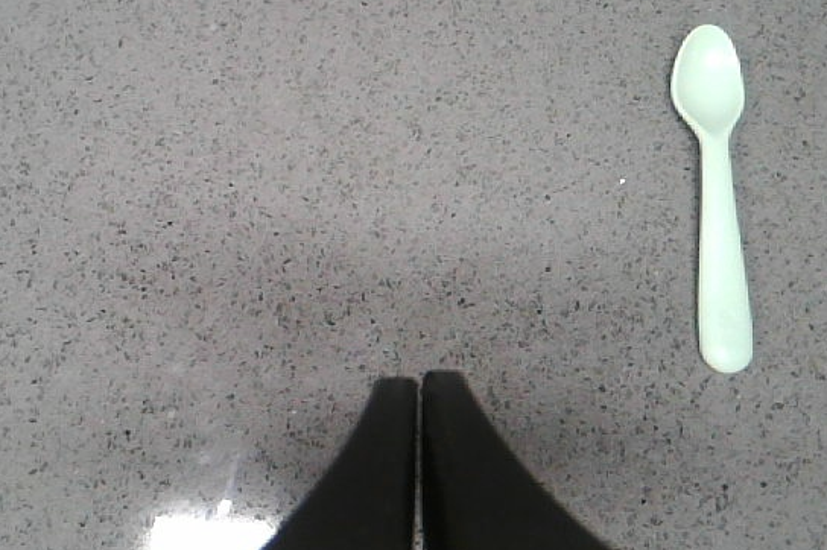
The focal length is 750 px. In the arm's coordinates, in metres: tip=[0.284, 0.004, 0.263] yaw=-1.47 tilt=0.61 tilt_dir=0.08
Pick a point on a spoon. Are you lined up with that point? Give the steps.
Spoon: at (707, 73)
Spot straight below the gripper: (397, 415)
Gap right in the image ~ 0.139 m
Gap up in the image ~ 0.155 m
Image right, in the arm's axes = (cos(yaw), sin(yaw)) = (cos(-1.47), sin(-1.47)) = (0.101, -0.995)
Image up, in the arm's axes = (-sin(yaw), cos(yaw)) = (0.995, 0.101)
Move = gap right * image right + gap up * image up = 0.139 * (0.101, -0.995) + 0.155 * (0.995, 0.101) = (0.168, -0.123) m
Target = tip + move = (0.284, 0.004) + (0.168, -0.123) = (0.452, -0.119) m
Distance to move = sqrt(0.168**2 + (-0.123)**2) = 0.208 m
Lined up (within 0.02 m)? 0.208 >= 0.02, so no
